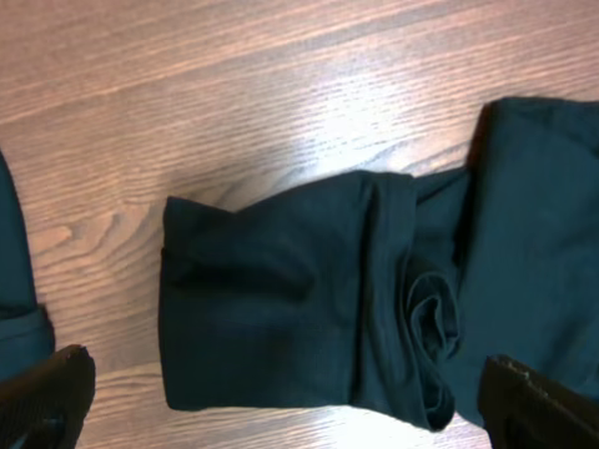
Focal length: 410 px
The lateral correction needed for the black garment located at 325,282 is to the right.
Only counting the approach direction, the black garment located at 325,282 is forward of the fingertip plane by 17.0 cm.
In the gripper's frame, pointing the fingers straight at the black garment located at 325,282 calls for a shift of 2.6 cm to the right and 9.1 cm down.
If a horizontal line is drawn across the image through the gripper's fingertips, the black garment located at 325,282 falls above it.
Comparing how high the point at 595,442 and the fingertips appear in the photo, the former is lower.
